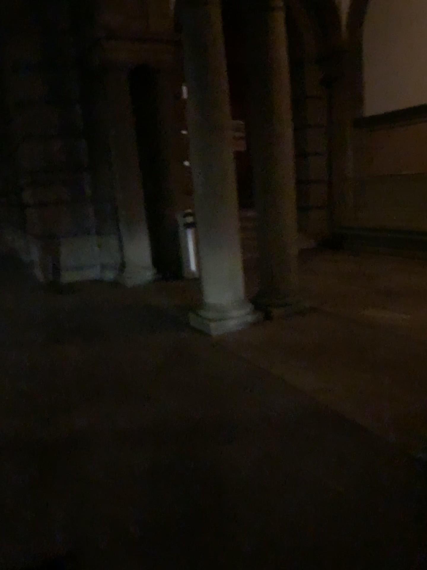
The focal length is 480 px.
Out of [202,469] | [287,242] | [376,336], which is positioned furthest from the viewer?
[287,242]

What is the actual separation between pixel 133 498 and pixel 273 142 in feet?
11.5

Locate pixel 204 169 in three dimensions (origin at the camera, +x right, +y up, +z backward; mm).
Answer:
(-74, 1014, -4422)

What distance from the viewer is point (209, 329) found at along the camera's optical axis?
4.54m

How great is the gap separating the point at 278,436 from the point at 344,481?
50 centimetres

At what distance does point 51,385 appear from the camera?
363 centimetres

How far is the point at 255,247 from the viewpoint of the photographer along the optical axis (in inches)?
197

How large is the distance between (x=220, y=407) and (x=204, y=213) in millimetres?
2081

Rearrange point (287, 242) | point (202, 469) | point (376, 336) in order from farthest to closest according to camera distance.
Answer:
point (287, 242) → point (376, 336) → point (202, 469)

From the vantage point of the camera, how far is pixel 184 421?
2.91 metres

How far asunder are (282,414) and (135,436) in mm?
882

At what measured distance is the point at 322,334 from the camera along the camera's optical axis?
418 centimetres

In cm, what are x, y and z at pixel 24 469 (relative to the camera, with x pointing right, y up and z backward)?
(-102, -103, -258)

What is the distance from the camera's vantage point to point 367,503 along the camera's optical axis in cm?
206

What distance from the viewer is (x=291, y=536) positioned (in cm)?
193

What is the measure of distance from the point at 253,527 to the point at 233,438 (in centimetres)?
69

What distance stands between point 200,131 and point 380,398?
9.07 ft

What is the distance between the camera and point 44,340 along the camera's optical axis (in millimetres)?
4680

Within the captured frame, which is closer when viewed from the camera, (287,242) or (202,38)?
(202,38)

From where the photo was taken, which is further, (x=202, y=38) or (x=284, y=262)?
(x=284, y=262)

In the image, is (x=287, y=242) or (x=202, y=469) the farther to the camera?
(x=287, y=242)

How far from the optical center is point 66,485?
242 centimetres

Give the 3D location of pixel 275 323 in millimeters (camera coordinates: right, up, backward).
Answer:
(611, -426, -4605)
